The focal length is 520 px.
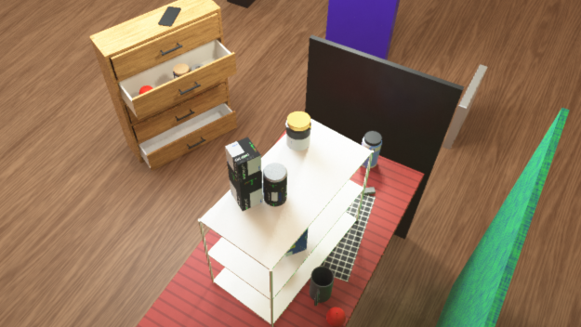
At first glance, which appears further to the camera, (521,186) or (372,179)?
(372,179)

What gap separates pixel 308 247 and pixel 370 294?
969mm

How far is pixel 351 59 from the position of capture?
6.456 ft

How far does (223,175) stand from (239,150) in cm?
156.5

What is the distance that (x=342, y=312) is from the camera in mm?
1595

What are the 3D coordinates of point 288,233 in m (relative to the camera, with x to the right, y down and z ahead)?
(-0.005, 0.189, 1.384)

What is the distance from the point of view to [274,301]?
1656mm

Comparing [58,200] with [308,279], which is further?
[58,200]

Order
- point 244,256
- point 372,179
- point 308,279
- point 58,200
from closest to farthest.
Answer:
point 244,256 < point 308,279 < point 372,179 < point 58,200

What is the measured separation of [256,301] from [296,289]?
13.7cm

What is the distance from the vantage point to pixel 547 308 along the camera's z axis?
239.5 centimetres

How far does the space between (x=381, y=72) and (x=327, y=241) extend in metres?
0.656

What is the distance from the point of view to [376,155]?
77.27 inches

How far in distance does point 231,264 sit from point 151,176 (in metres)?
1.437

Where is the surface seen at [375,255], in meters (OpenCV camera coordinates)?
(0.289, 0.314, 1.782)

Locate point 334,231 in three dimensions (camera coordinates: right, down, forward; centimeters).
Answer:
(15.3, 24.1, 182.6)

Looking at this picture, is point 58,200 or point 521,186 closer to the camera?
point 521,186

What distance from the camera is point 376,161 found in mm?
2001

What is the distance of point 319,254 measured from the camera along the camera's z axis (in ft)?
5.804

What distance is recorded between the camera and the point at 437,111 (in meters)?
1.939

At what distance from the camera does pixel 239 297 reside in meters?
1.661

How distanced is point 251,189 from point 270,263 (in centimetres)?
20.2

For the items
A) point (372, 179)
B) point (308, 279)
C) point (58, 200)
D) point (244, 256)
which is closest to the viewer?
point (244, 256)
